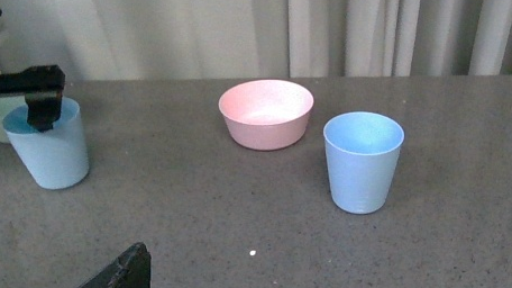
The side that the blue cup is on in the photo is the right.
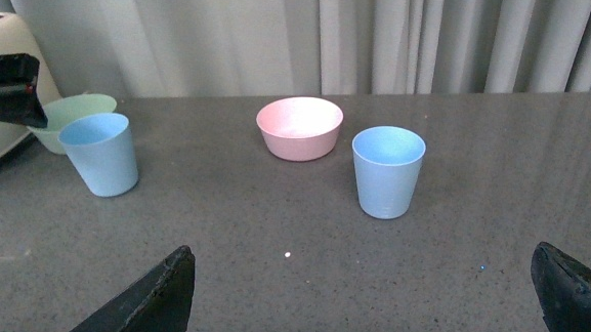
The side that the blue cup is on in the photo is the right.
